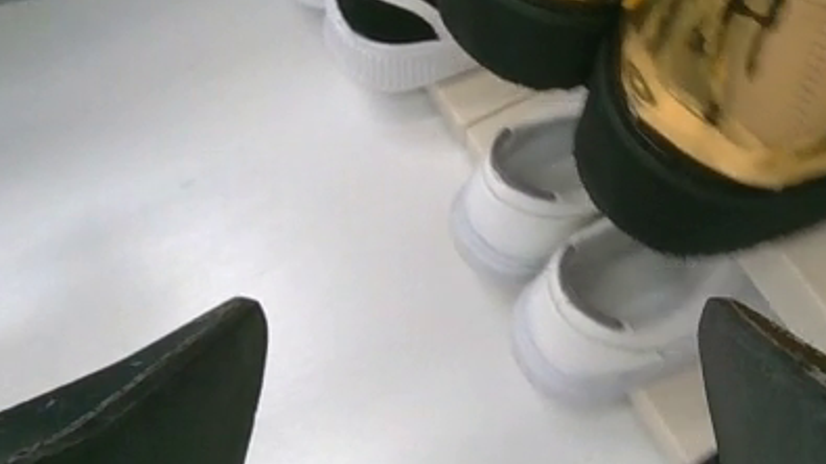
If the sole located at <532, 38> should be pushed away from the black-and-white sneaker located at <387, 38>, do the fingers go on its left or right side in the camera image?
Answer: left
Which is horizontally closer to the right edge of the image, the black-and-white sneaker located at <387, 38> or the sole?
Answer: the sole
If the items were listed from top to bottom as they appear in the image, would the sole come before the chunky white sneaker located at <523, 201>?
Answer: yes
